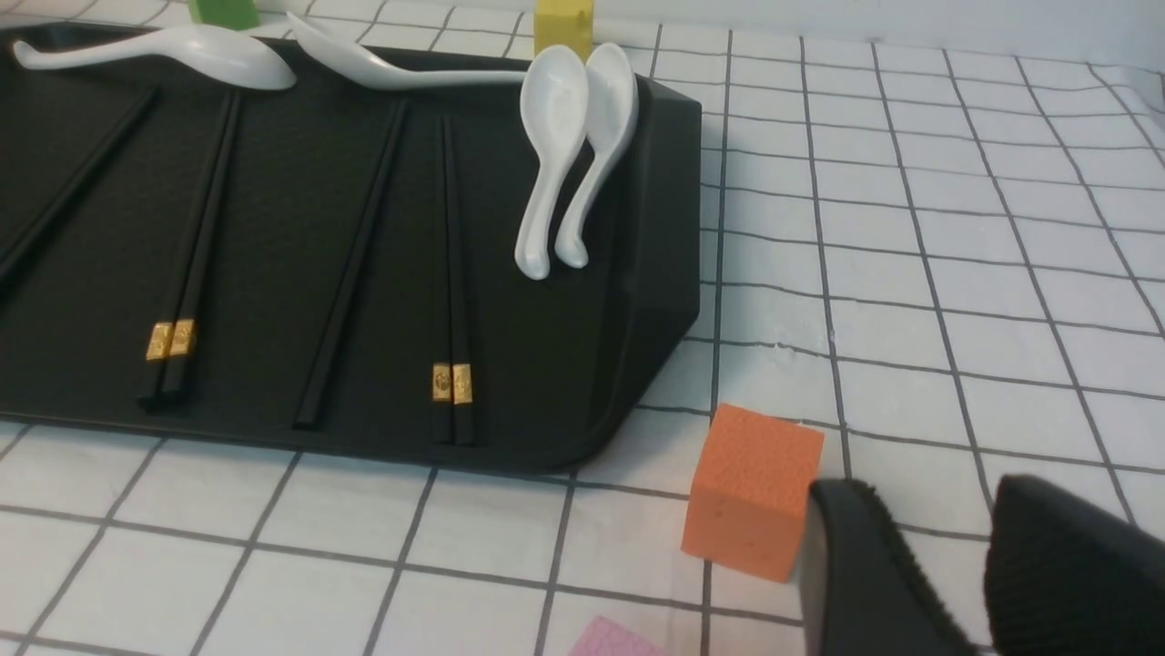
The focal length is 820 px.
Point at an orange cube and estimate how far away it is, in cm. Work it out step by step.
Position in the image: (751, 488)
Opposite edges: (730, 568), (773, 417)
Apparent span = √((773 − 730)² + (568 − 417)²) = 157 px
True span ≈ 5.0 cm
Distance = focal length × true span / apparent span = 820 × 5.0 / 157 = 26.1 cm
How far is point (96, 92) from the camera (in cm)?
47.4
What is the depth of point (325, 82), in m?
0.492
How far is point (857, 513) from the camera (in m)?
0.091
